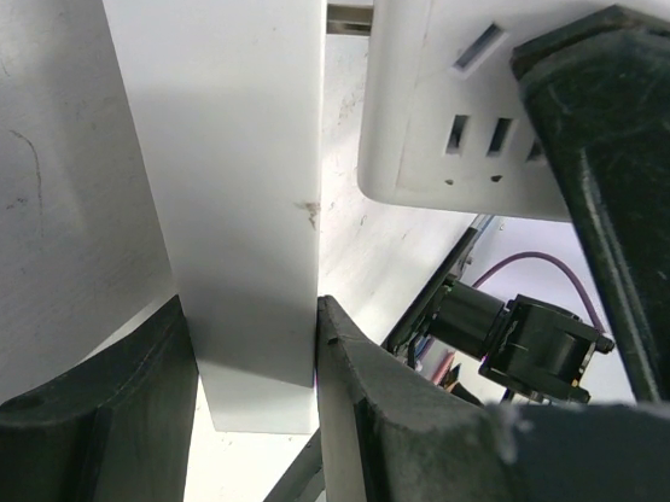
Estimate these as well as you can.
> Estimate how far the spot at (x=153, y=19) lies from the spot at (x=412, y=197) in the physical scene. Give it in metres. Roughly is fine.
The distance is about 0.05 metres.
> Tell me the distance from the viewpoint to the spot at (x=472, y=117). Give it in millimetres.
I'd estimate 82 millimetres.
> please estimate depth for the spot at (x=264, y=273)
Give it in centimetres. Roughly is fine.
It's roughly 11 centimetres from the lens.
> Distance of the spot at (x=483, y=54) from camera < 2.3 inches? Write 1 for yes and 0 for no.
0
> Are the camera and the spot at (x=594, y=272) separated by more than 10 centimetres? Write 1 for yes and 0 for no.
0
